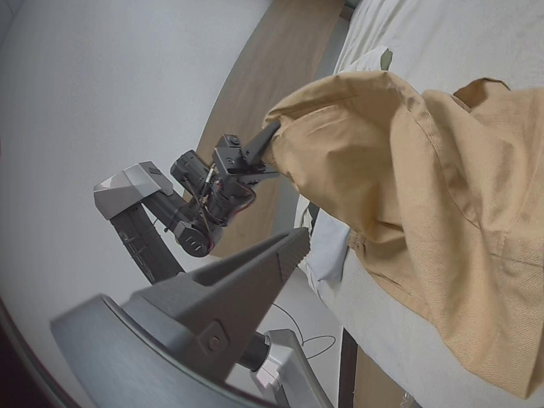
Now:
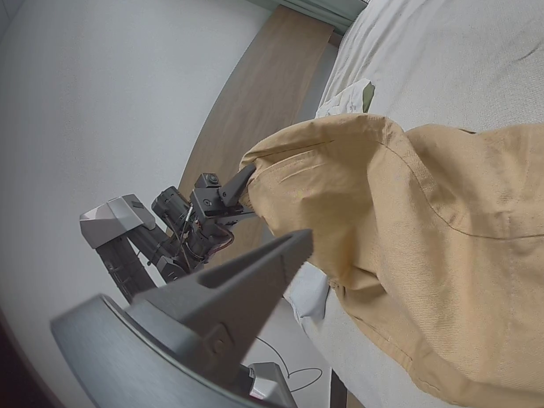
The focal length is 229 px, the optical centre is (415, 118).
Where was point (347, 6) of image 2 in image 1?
out of view
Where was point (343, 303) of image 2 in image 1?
[363, 261]
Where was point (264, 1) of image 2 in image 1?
out of view
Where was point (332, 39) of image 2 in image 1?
[343, 13]
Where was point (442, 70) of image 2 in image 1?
[465, 29]
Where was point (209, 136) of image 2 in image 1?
[223, 109]
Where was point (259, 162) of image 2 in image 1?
[283, 119]
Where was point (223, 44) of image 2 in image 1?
[234, 19]
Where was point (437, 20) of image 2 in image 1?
out of view
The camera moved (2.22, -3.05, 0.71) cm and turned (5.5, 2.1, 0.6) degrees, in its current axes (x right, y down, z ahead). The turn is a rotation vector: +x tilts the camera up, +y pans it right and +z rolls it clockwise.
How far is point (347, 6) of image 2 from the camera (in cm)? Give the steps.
In image 1: out of view, so can't triangulate
Estimated depth ~ 126.1 cm
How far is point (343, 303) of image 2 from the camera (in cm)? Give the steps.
In image 1: (363, 261)
Lens distortion: too large to triangulate
Estimated depth ~ 27.5 cm
